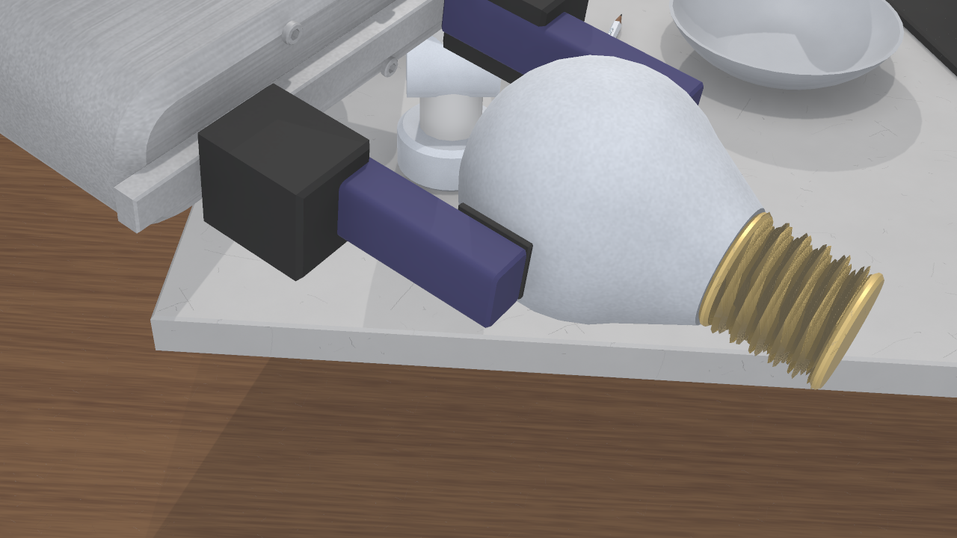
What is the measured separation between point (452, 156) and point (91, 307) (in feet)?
4.140

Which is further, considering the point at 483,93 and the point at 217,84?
the point at 483,93

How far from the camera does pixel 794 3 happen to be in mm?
1089

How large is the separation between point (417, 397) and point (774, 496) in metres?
0.523

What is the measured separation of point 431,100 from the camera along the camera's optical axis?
2.829ft

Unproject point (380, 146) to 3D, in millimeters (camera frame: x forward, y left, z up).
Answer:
(931, 72, 90)

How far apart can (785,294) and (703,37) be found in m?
0.851

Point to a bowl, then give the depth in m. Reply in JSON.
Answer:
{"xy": [790, 38], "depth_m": 1.067}

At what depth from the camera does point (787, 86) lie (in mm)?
974

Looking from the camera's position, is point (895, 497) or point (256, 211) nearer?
point (256, 211)

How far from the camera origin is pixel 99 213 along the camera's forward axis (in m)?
2.160

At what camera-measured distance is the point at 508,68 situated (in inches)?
11.57

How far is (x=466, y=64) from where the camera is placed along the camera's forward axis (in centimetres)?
83.4

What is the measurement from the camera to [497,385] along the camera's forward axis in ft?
6.160

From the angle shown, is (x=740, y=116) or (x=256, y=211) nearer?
(x=256, y=211)

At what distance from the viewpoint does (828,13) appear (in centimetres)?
107.6

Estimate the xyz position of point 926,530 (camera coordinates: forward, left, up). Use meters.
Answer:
(1.695, -0.600, -0.351)

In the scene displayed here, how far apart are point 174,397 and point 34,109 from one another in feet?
5.380
